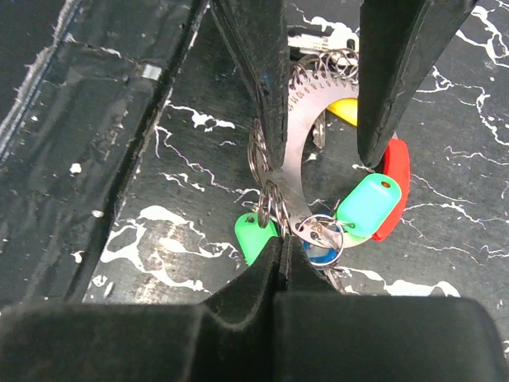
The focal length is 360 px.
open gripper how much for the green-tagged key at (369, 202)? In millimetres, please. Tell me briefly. My estimate is 21 millimeters.
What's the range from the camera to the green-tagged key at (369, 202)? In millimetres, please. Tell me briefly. About 174 millimeters.
